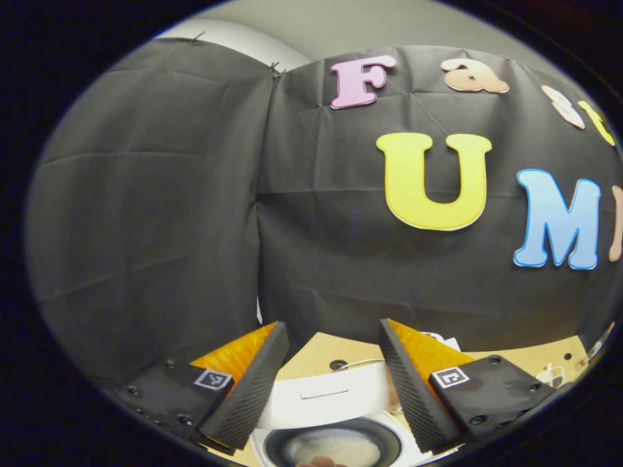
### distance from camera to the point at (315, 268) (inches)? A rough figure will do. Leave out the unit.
29

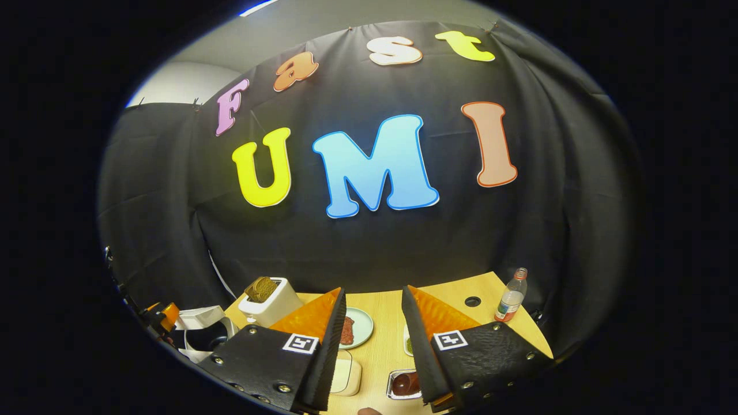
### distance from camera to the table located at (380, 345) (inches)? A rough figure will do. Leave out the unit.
15

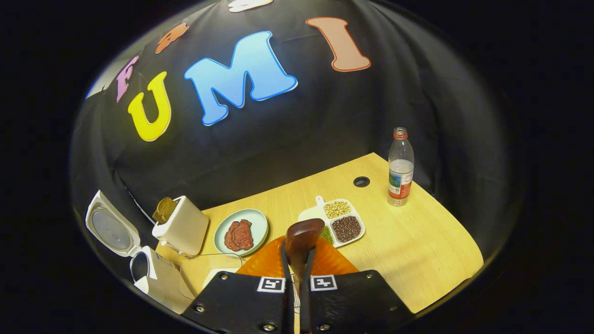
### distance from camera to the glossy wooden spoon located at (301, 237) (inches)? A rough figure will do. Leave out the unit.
4

